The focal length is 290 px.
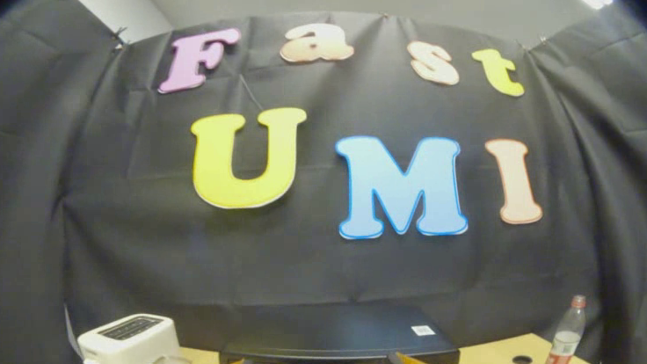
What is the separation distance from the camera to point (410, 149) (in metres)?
0.84

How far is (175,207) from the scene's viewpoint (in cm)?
75.2

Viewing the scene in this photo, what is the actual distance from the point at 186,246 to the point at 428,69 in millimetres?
1068

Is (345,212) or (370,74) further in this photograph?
(370,74)

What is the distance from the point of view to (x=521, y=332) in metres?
0.64

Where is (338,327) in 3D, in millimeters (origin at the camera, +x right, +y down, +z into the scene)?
(26, 268, 403)

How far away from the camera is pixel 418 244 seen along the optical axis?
29.39 inches

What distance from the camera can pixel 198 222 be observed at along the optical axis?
2.444 ft

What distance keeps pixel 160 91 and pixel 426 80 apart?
3.122 feet

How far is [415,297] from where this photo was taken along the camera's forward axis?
70.1 centimetres

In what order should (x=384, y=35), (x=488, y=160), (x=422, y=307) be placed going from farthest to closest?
(x=384, y=35) → (x=488, y=160) → (x=422, y=307)

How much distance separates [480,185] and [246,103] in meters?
0.80

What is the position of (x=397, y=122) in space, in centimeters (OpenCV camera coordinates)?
(23.3, -22.1, 86.0)

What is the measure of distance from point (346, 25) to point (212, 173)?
846mm

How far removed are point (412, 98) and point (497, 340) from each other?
95.2 cm

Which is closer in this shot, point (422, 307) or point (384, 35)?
point (422, 307)

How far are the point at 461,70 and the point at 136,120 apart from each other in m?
1.21

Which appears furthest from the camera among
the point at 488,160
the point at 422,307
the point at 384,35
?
the point at 384,35

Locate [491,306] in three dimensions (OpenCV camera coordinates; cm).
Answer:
(53.6, 40.5, 67.8)

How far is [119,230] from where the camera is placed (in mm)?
710

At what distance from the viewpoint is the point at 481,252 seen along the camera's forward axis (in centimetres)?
73.8

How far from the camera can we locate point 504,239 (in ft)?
2.45

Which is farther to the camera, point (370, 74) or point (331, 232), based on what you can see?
point (370, 74)
